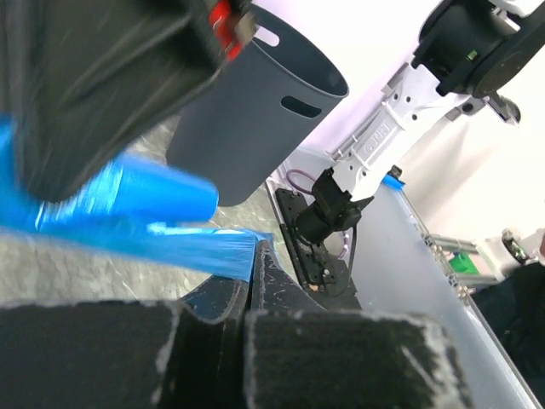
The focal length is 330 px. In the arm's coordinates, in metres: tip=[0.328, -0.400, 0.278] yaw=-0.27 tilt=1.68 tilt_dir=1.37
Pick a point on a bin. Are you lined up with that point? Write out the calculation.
Bin: pixel (239, 129)
Going straight down, the gripper lands at: (121, 402)
Offset right in the image ≈ 0.019 m
Offset up in the image ≈ 0.279 m
Image right, in the arm's axes = (cos(yaw), sin(yaw)) = (cos(-0.27), sin(-0.27)) = (0.964, -0.267)
Image up, in the arm's axes = (-sin(yaw), cos(yaw)) = (0.267, 0.964)
Move = offset right * image right + offset up * image up = 0.019 * (0.964, -0.267) + 0.279 * (0.267, 0.964) = (0.093, 0.264) m
Goal = tip + move = (0.328, -0.400) + (0.093, 0.264) = (0.421, -0.136) m
Length of the move = sqrt(0.093^2 + 0.264^2) = 0.280 m
Lined up (within 0.02 m)? 0.280 >= 0.02, so no
